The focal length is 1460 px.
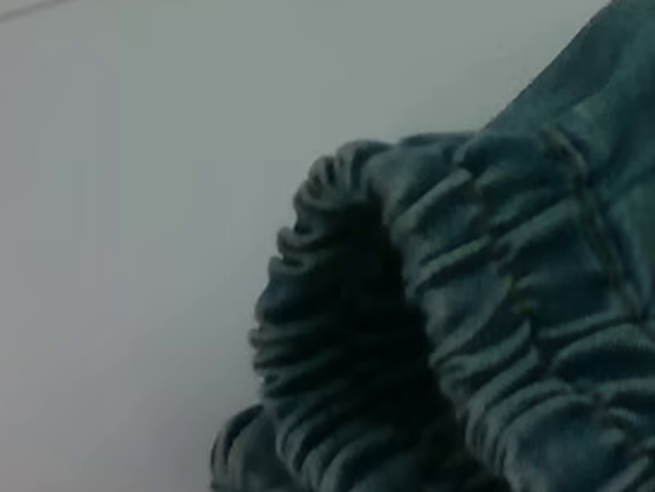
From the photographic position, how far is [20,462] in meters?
0.261

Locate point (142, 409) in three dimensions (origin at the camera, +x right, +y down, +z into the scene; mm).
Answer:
(-33, 29, 269)

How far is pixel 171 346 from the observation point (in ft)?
0.920

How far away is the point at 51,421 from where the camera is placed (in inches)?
10.58

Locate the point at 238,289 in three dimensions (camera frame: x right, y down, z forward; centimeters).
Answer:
(-1.8, 0.9, 29.1)

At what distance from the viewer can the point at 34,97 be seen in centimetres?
34.8

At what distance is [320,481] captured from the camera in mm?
222

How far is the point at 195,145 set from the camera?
0.328 meters

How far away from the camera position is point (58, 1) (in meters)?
0.381

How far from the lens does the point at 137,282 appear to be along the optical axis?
0.968 ft

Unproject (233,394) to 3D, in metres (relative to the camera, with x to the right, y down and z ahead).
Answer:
(-0.017, 0.027, 0.270)

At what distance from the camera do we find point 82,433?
0.266 meters
